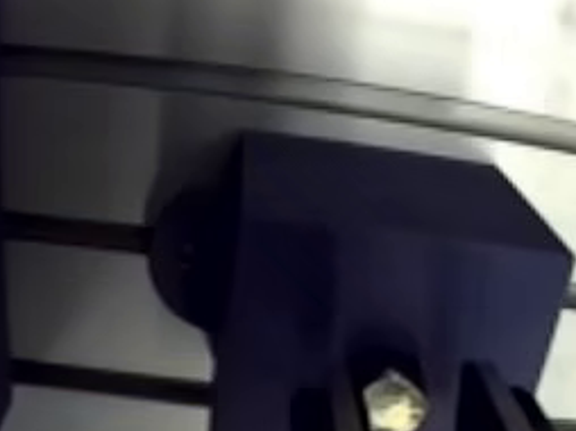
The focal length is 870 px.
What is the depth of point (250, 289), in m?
0.183
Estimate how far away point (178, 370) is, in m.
0.274
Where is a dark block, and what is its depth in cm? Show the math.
Pixel: (404, 264)
Endpoints: (224, 307), (545, 353)
Size in the image = √((545 - 224)² + (353 - 307)²) = 324 px
True size ≈ 7.3 cm
Depth = focal length · true size / size in the image = 870 · 7.3 / 324 = 19.6 cm
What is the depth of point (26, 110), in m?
0.236
